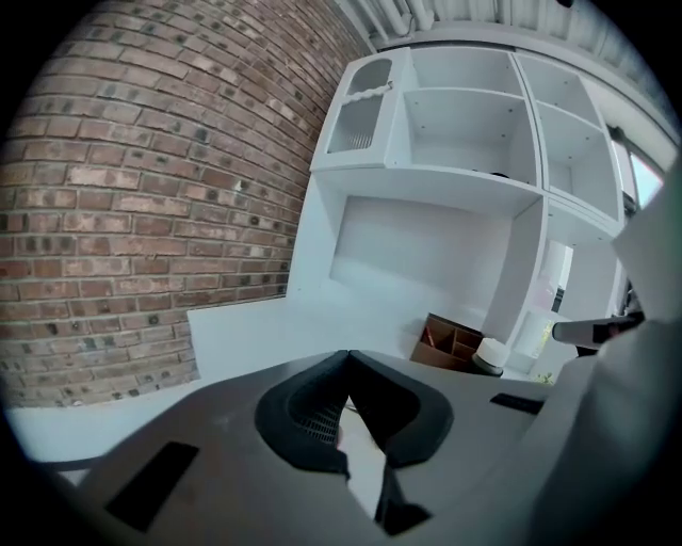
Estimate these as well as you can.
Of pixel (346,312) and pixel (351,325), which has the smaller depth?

Pixel (351,325).

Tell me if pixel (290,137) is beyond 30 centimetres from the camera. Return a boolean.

True

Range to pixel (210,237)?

42.8 centimetres.

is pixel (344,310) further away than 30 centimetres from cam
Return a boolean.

True

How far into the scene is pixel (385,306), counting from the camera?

70.7 centimetres.

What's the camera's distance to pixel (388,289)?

70.2 centimetres.

